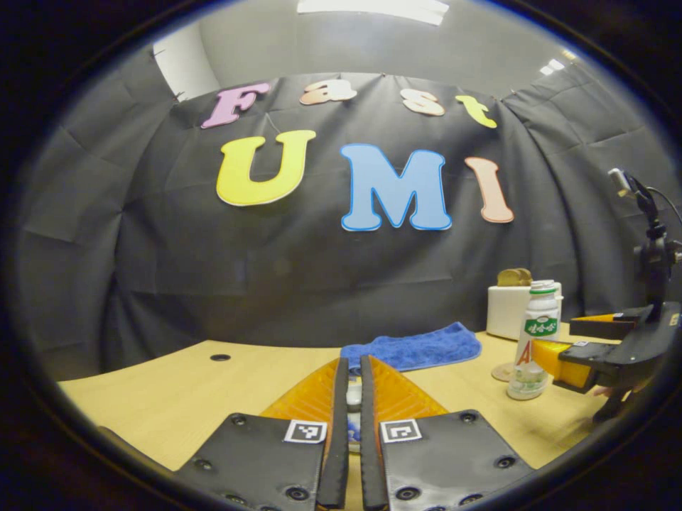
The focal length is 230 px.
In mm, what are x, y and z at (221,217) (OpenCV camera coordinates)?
(-374, -135, 636)

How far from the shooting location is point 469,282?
0.630m

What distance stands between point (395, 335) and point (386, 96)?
1063 millimetres

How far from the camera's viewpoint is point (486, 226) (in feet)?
2.131

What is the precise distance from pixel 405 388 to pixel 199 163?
916 mm

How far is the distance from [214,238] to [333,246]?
370 millimetres

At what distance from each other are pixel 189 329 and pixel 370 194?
0.772m

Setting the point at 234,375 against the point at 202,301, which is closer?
the point at 234,375

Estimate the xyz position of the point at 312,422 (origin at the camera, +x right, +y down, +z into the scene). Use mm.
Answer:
(-12, 68, 61)

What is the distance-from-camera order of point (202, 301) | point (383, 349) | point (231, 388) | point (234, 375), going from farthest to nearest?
1. point (202, 301)
2. point (383, 349)
3. point (234, 375)
4. point (231, 388)

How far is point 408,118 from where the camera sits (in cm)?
71.9

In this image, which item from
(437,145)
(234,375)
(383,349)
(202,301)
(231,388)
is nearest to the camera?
(231,388)

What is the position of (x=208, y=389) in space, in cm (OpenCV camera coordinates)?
(-25.1, 27.6, 29.6)

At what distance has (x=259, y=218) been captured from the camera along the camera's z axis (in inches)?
25.24

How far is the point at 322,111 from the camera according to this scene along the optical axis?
72.8 cm

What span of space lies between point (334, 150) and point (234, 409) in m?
0.803

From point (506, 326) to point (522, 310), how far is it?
0.082 m

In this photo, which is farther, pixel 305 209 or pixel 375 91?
pixel 375 91

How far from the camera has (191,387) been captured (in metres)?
0.287

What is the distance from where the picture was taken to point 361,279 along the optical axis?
63.2cm

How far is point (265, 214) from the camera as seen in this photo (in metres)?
0.643

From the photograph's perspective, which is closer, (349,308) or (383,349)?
(383,349)

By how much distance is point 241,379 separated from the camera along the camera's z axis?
0.368 metres
